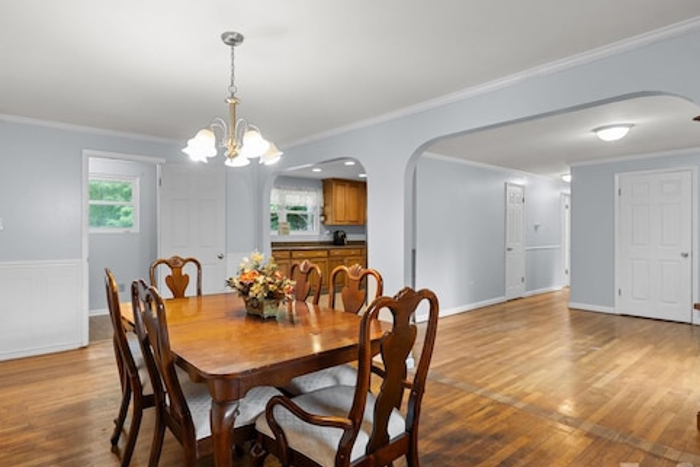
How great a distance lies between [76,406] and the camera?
9.14 ft

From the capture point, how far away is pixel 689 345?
4.91 m

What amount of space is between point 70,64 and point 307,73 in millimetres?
1593

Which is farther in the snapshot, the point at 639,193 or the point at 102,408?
the point at 639,193

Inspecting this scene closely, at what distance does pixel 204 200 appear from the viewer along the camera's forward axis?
16.7ft

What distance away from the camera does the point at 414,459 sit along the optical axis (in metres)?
1.75

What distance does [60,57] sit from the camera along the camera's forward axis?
2578mm

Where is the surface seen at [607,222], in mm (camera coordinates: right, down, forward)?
(3780, -156, 6835)

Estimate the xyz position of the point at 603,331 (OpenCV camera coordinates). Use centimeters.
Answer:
(301, 118, 551)

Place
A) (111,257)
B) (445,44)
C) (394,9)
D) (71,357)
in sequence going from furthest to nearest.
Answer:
(111,257)
(71,357)
(445,44)
(394,9)

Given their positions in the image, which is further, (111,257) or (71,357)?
(111,257)

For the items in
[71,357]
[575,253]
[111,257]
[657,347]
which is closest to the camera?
[71,357]

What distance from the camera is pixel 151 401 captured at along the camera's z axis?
6.88ft

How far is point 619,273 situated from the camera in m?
6.67

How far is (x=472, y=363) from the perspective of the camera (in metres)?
4.05

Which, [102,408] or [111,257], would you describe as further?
[111,257]

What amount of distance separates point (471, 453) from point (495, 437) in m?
0.28

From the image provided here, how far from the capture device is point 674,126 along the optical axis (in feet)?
16.0

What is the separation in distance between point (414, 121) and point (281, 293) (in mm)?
2223

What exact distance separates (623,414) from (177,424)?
2891 mm

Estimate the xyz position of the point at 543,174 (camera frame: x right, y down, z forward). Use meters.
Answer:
(3.53, -1.08, 8.39)

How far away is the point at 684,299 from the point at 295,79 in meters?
5.95

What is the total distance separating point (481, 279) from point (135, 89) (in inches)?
219
